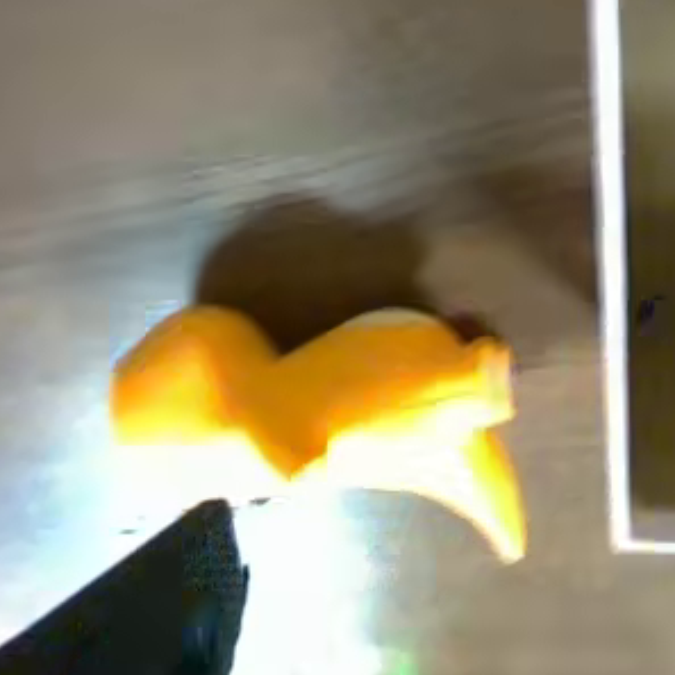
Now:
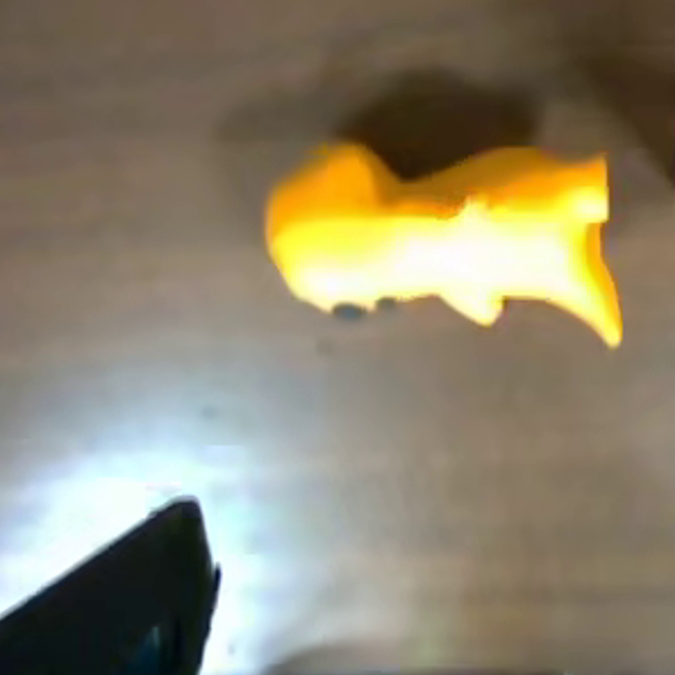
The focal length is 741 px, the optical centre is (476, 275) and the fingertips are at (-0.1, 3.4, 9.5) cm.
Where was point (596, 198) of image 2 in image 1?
[488, 408]
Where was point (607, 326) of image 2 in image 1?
[509, 540]
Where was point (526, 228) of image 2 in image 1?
[409, 440]
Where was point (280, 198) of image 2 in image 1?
[121, 399]
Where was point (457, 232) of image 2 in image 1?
[326, 462]
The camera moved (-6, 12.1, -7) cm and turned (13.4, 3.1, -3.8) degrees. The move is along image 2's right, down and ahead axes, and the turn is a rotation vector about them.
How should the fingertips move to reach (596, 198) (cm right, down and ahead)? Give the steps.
Same point in image 1: (488, 408)
Lens distortion: small
With the camera's turn undone = (488, 408) rotated by (-13.4, -3.1, 3.8) degrees = (432, 598)
Shift in y = 598 − 198 = 400 px
Pixels from centre = 598 − 275 = 323 px
Depth = (focal length × move down − pixels from centre × move ahead) ÷ shift = (741 × 12.1 − 323 × (-7)) ÷ 400 = (8966.1 − (-2261)) ÷ 400 = 11227.1 ÷ 400 = 28.1 cm
Right of the camera = (x − centre x) × depth ÷ focal length = (596 − 476) × 28.1 ÷ 741 = 4.6 cm
Down from the camera = (y − centre y) × depth ÷ focal length = (198 − 275) × 28.1 ÷ 741 = -2.9 cm
Offset = (right, down, depth) − fingertips = (4.6, -2.9, 28.1) − (-0.1, 3.4, 9.5) = (4.7, -6.3, 18.6) cm
Between the fingers? no
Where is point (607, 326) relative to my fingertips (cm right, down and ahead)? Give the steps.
Same point in image 1: (509, 540)
Lens distortion: small
With the camera's turn undone = (509, 540) rotated by (-13.4, -3.1, 3.8) degrees = (444, 758)
Shift in y = 758 − 326 = 432 px
Pixels from centre = 758 − 275 = 483 px
Depth = (focal length × move down − pixels from centre × move ahead) ÷ shift = (741 × 12.1 − 483 × (-7)) ÷ 432 = (8966.1 − (-3381)) ÷ 432 = 12347.1 ÷ 432 = 28.6 cm
Right of the camera = (x − centre x) × depth ÷ focal length = (607 − 476) × 28.6 ÷ 741 = 5.1 cm
Down from the camera = (y − centre y) × depth ÷ focal length = (326 − 275) × 28.6 ÷ 741 = 2.0 cm
Offset = (right, down, depth) − fingertips = (5.1, 2.0, 28.6) − (-0.1, 3.4, 9.5) = (5.2, -1.4, 19.1) cm
Between the fingers? no
